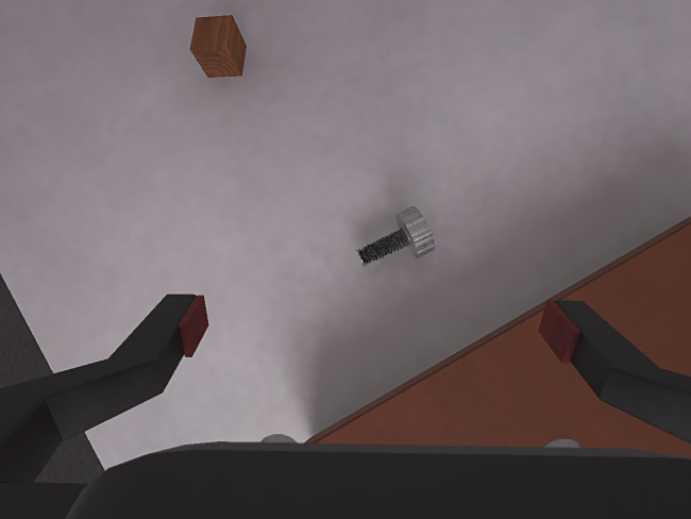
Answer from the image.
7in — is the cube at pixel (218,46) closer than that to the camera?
no
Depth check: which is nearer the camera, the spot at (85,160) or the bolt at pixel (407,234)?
the bolt at pixel (407,234)
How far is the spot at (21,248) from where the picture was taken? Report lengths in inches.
9.1in
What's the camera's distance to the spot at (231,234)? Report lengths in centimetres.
21.5cm
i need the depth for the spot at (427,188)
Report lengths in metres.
0.208m
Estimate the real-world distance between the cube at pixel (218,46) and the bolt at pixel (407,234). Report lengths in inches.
6.1in
